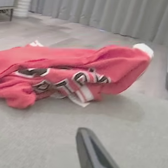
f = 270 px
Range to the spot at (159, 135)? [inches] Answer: ~14.8 inches.
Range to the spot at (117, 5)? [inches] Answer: ~151.1 inches.
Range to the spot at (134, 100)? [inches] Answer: ~19.2 inches.
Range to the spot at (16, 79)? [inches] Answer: ~14.5 inches.
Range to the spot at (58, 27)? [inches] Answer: ~132.3 inches.
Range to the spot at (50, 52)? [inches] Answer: ~16.7 inches.
